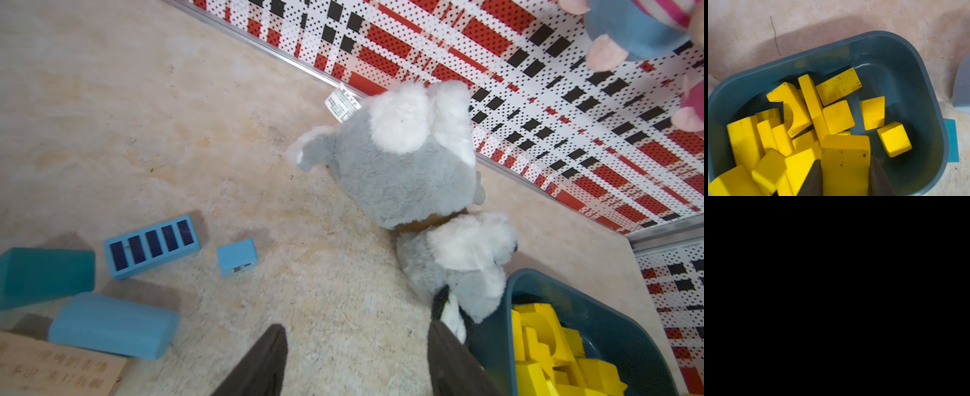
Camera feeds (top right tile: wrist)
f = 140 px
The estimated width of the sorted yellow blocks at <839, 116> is 3 cm.
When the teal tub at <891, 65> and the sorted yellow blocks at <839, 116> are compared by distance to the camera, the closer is the sorted yellow blocks.
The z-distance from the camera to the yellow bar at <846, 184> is 8 cm.
